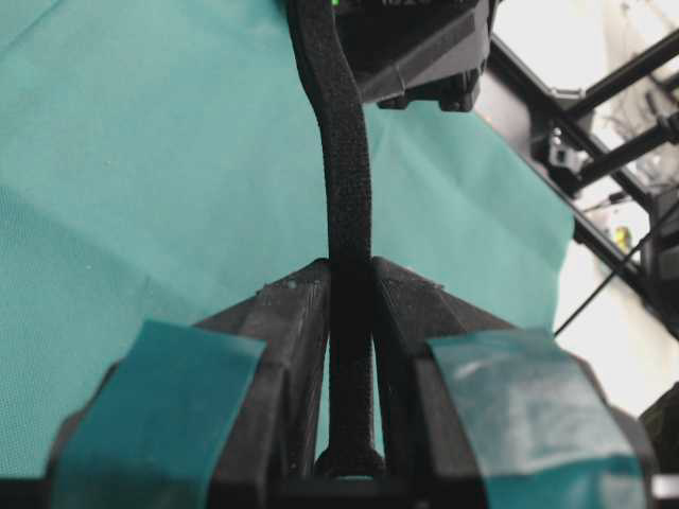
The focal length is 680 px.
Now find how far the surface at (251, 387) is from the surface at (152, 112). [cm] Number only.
36.6

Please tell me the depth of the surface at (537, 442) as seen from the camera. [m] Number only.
0.067

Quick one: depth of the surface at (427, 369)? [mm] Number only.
81

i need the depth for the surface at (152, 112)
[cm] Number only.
41.4

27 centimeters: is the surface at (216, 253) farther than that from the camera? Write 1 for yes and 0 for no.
1

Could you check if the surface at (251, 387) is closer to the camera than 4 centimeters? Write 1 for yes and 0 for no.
0

